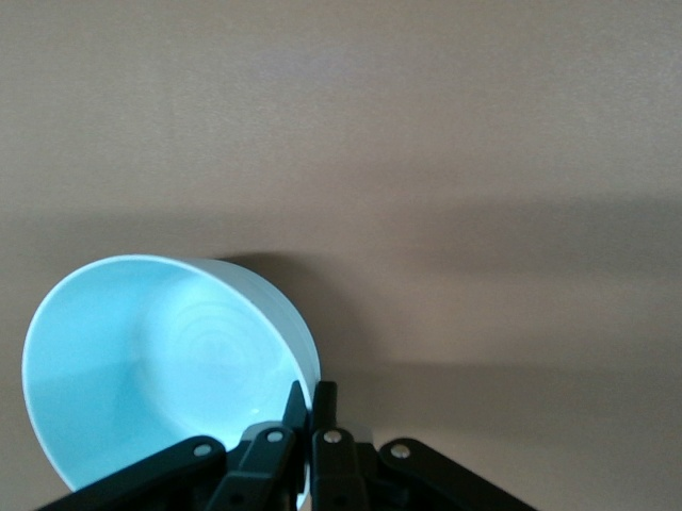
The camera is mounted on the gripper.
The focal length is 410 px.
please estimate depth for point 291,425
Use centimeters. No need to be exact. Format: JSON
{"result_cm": 13}
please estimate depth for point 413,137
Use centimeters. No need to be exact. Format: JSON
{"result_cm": 16}
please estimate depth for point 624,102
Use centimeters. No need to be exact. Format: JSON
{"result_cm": 15}
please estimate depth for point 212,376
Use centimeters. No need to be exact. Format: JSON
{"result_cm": 19}
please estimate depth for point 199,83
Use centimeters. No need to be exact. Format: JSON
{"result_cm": 17}
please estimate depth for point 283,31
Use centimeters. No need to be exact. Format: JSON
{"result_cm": 16}
